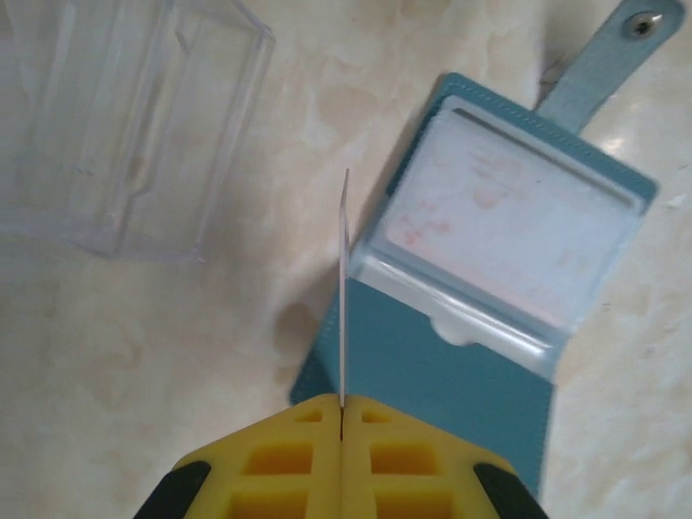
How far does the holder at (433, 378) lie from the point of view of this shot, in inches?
6.4 in
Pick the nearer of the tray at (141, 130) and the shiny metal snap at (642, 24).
the shiny metal snap
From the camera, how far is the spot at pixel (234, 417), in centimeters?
20.0 cm
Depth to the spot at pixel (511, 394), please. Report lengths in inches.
6.8 in
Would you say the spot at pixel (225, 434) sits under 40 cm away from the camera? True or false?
true
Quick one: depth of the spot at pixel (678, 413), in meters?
0.196 m
